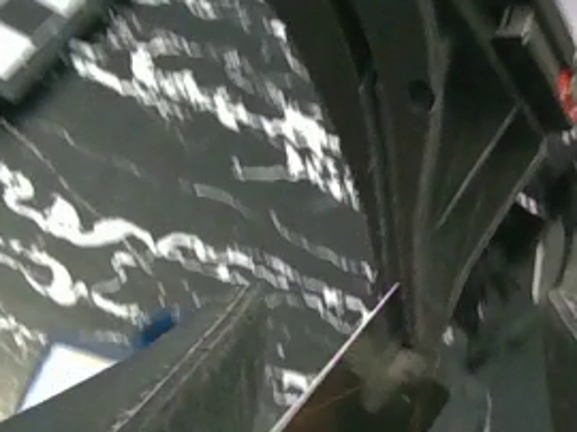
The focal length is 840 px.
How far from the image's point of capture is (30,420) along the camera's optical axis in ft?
0.296

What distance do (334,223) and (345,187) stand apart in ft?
0.114

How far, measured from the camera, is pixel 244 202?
0.559 metres

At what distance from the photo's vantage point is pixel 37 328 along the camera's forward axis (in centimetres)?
46.6

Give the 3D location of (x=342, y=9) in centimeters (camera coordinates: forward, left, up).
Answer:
(22.2, -1.5, 5.5)

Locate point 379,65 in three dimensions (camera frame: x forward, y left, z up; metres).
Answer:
(0.224, -0.025, 0.040)

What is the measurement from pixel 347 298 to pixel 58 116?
215 mm

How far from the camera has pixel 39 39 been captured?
55.5cm

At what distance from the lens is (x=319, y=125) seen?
0.621 m

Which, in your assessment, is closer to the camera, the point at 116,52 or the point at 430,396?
the point at 430,396

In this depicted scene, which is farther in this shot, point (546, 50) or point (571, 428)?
point (546, 50)

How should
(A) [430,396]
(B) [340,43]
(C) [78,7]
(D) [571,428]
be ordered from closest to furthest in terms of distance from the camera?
(D) [571,428], (B) [340,43], (A) [430,396], (C) [78,7]

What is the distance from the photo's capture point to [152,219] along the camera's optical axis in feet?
1.732

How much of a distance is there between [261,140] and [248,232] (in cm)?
8.1

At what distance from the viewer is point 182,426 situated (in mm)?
98

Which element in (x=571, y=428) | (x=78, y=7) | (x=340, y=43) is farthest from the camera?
(x=78, y=7)

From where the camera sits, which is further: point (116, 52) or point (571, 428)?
point (116, 52)

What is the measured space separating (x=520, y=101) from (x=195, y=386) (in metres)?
0.175

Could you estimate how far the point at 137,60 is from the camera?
0.600 meters

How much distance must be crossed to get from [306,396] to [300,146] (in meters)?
0.401

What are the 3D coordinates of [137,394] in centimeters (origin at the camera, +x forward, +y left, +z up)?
(9.6, 1.6, -2.0)

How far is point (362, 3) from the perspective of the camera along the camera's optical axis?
211mm

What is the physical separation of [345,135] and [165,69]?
38.4 cm
